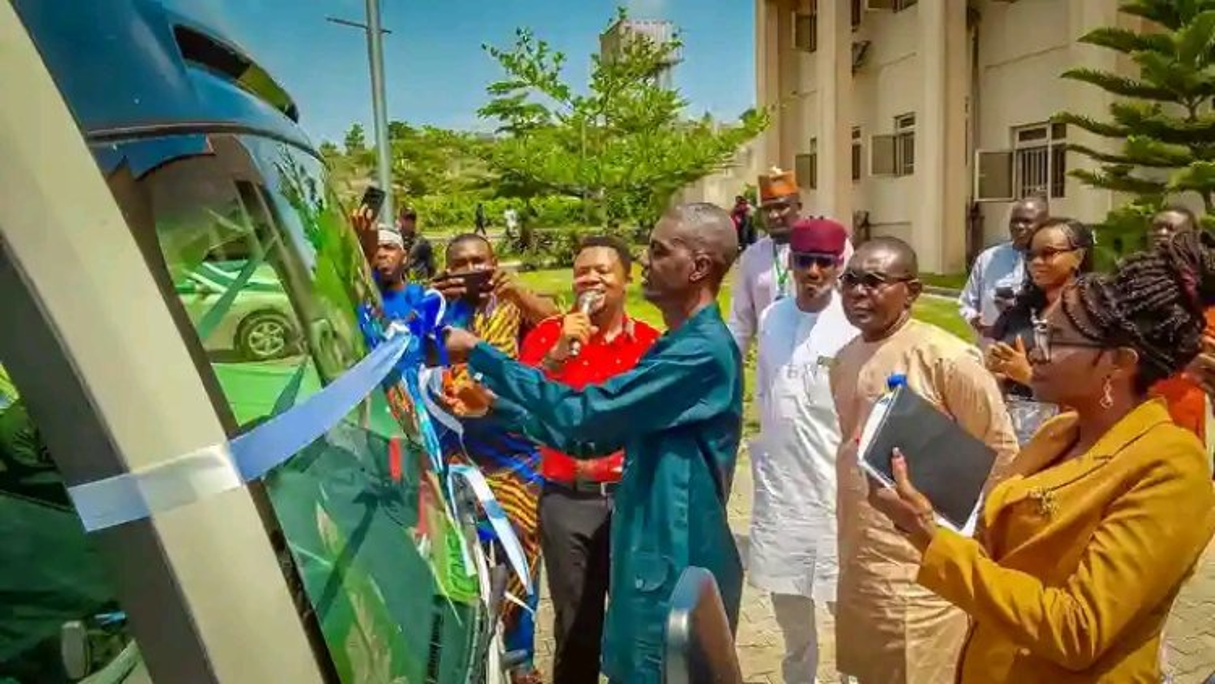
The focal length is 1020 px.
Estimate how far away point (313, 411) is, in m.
0.958
